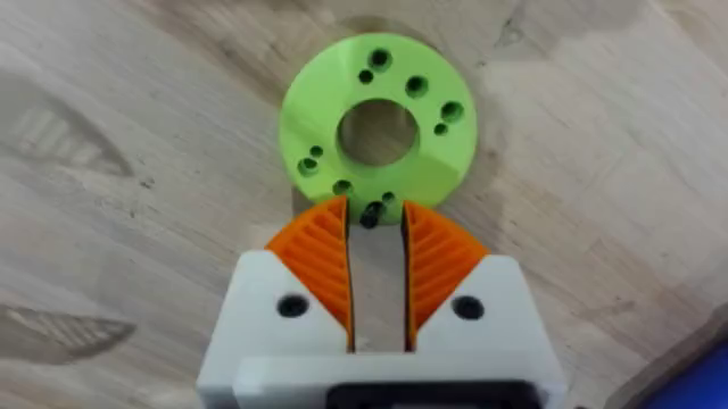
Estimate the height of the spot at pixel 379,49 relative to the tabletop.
Roughly 0.032 meters.
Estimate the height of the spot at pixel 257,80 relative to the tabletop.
Roughly 0.000 meters.
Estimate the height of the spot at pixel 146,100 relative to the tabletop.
Roughly 0.000 meters.
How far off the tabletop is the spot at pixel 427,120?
Roughly 0.034 meters.
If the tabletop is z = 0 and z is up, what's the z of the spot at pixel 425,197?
Roughly 0.031 meters.
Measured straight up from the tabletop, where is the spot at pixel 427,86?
Roughly 0.033 meters.
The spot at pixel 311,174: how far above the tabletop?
Roughly 0.031 meters.
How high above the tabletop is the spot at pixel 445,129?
Roughly 0.032 meters.
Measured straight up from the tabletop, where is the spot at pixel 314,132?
Roughly 0.033 meters.
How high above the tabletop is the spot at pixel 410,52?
Roughly 0.032 meters.
